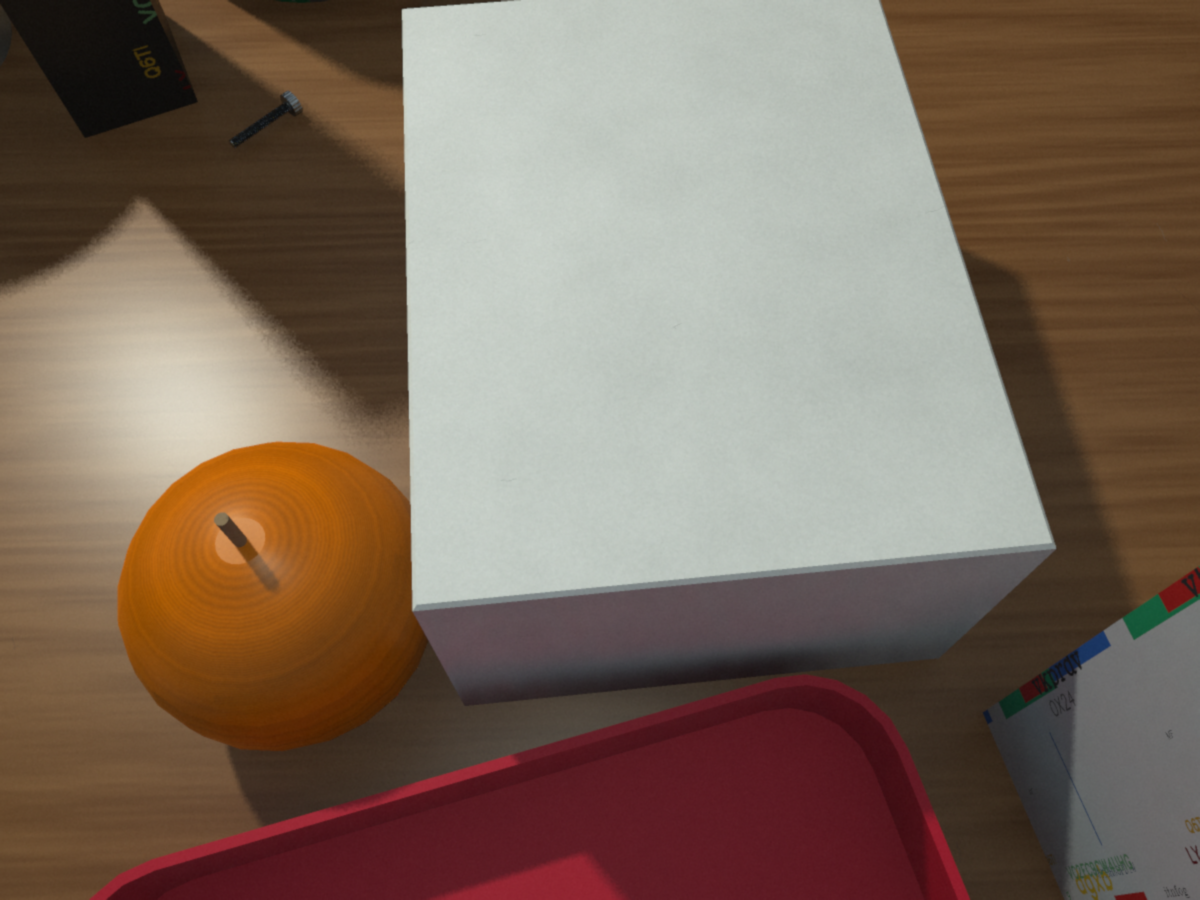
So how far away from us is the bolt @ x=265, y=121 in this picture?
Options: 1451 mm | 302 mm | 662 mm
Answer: 302 mm
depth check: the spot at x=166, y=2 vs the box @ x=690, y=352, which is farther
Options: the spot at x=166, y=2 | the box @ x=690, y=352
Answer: the spot at x=166, y=2
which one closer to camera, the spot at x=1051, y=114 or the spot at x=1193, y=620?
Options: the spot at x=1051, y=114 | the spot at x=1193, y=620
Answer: the spot at x=1193, y=620
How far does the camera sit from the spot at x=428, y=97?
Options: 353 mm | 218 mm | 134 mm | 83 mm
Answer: 218 mm
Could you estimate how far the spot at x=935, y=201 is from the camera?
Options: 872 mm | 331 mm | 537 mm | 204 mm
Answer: 204 mm
